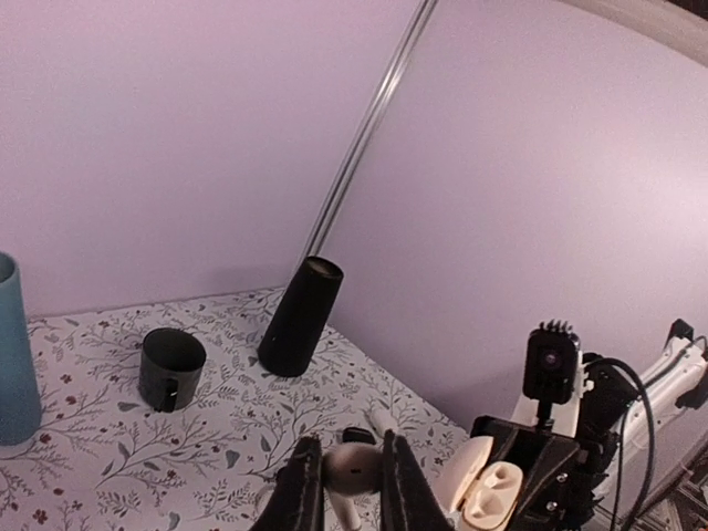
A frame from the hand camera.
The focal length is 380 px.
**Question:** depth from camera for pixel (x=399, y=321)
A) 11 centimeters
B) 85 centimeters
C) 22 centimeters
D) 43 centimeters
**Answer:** B

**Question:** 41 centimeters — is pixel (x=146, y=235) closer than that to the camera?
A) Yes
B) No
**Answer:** B

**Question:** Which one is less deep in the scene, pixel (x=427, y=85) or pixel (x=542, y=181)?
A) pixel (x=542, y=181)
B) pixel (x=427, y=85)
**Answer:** A

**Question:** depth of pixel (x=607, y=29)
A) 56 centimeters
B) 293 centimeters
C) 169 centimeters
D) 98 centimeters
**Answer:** A

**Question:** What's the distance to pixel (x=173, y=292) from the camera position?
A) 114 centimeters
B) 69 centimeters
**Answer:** B

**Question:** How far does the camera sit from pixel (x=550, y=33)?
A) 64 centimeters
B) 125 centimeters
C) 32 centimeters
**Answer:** A

